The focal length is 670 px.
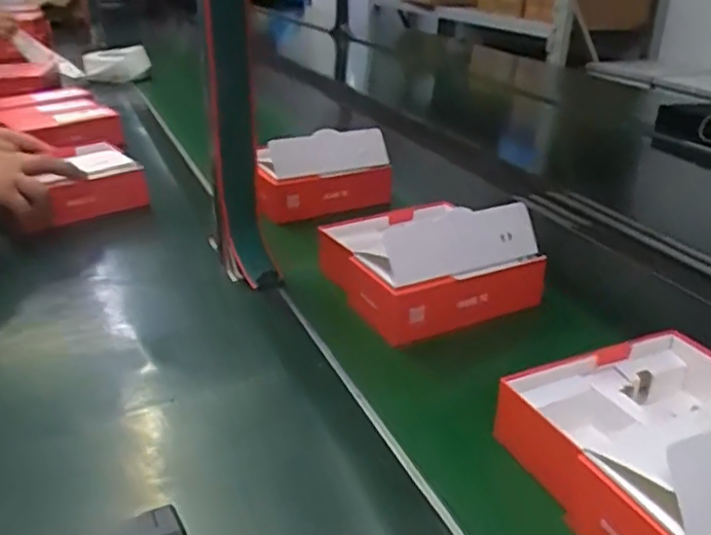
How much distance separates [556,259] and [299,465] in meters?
0.469

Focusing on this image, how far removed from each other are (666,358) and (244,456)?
0.347m

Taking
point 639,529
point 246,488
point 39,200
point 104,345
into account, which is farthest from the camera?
point 39,200

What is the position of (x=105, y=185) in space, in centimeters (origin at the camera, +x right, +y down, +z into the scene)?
(-33.7, -11.0, 90.4)

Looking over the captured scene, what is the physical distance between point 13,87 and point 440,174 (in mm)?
1070

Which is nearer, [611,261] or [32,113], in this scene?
[611,261]

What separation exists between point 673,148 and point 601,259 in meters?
0.691

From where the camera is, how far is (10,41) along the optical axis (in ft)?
5.629

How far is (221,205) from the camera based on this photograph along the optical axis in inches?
30.11

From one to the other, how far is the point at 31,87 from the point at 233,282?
1131 mm

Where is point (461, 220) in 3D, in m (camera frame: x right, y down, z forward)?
(0.106, -0.046, 0.668)

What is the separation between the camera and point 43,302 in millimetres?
729

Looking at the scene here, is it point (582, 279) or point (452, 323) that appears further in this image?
point (582, 279)

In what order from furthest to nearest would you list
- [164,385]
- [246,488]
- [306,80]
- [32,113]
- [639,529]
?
[306,80] → [32,113] → [164,385] → [246,488] → [639,529]

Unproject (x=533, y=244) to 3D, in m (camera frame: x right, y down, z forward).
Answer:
(0.182, -0.024, 0.684)

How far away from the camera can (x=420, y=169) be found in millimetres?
971

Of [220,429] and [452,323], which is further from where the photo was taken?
[452,323]

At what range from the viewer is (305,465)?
491 mm

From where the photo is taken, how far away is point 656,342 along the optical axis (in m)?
0.557

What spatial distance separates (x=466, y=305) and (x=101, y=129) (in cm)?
87.4

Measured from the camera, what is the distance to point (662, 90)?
8.423 feet

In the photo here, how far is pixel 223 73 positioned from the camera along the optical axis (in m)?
0.788

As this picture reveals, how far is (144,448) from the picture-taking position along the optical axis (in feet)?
1.637
